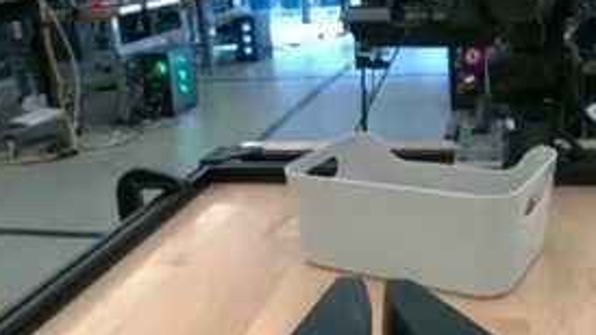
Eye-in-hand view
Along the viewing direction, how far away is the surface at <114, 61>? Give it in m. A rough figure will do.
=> about 4.5 m
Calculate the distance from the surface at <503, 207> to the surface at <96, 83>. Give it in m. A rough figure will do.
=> about 4.4 m
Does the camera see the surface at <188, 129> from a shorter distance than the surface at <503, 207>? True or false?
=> false
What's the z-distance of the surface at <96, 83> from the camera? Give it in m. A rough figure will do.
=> about 4.6 m
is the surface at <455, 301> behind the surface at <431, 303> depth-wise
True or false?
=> true
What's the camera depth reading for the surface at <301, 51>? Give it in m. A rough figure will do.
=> about 5.6 m
